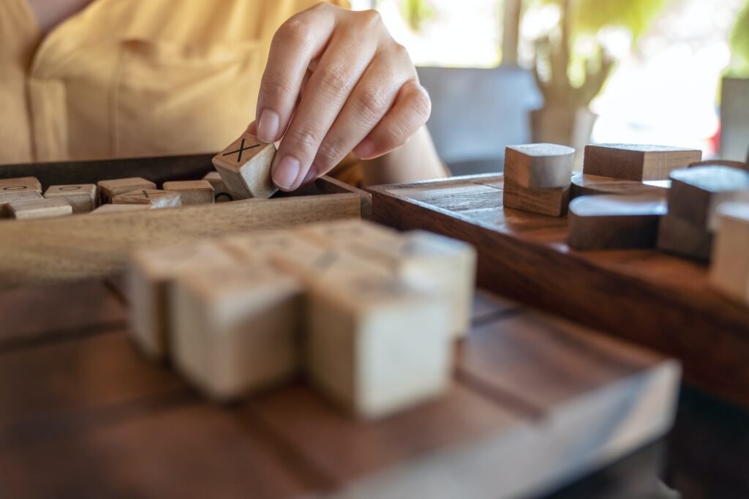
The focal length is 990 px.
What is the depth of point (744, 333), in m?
0.253
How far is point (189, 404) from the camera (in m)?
0.234
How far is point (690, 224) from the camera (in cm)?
27.9
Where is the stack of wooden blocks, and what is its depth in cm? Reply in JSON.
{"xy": [310, 310], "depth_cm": 23.6}
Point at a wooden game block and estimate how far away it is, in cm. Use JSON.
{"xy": [375, 343], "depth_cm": 22.4}
